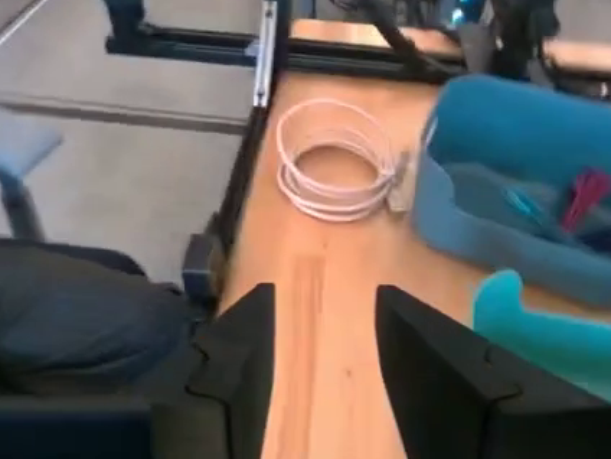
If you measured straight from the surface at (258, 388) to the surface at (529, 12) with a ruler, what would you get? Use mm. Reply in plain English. In the real scene, the surface at (258, 388) and the surface at (529, 12) are separated by 715 millimeters, point to point.
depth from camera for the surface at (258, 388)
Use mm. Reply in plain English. The z-distance from the camera to the surface at (258, 388) is 79 millimeters.
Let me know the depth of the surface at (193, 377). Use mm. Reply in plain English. The scene depth at the surface at (193, 377) is 63 millimeters.
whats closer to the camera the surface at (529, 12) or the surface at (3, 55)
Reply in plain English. Out of the surface at (529, 12) and the surface at (3, 55), closest to the camera is the surface at (529, 12).
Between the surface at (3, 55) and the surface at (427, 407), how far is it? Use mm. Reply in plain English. The straight-line distance between the surface at (427, 407) and the surface at (3, 55) is 2713 millimeters.
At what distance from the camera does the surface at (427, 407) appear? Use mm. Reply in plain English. The surface at (427, 407) is at a depth of 79 millimeters.
